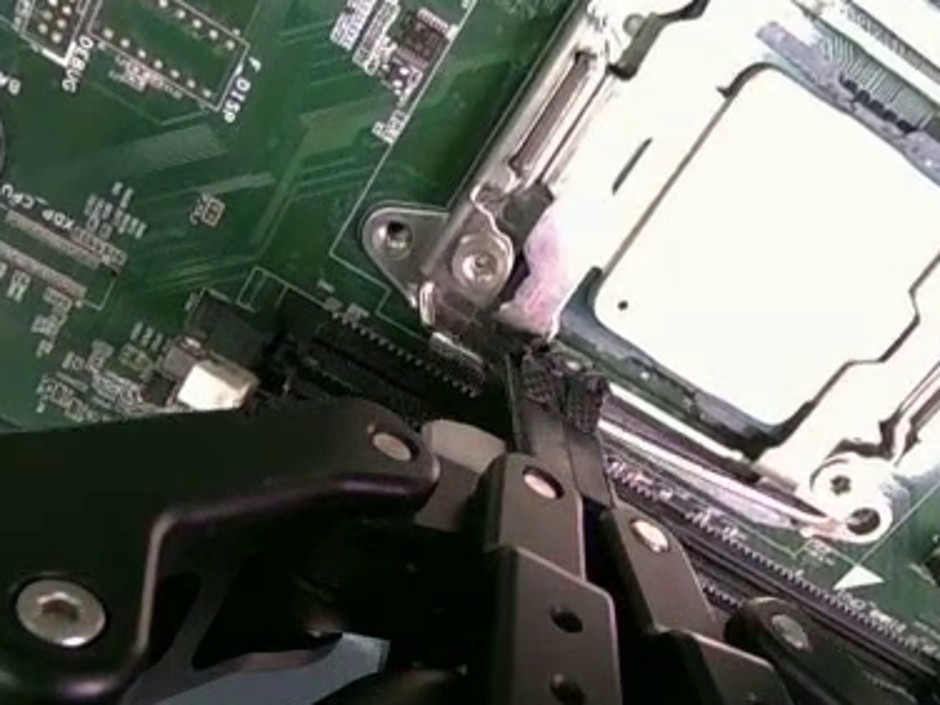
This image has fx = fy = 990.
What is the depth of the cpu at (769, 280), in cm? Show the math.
Actual span ≈ 4.2 cm
Opposite edges: (695, 384), (873, 136)
Apparent span = √((873 − 695)² + (384 − 136)²) = 305 px
Distance = focal length × actual span / apparent span = 990 × 4.2 / 305 = 13.6 cm
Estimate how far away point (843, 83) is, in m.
0.134
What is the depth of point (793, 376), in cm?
15.1
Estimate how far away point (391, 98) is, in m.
0.140
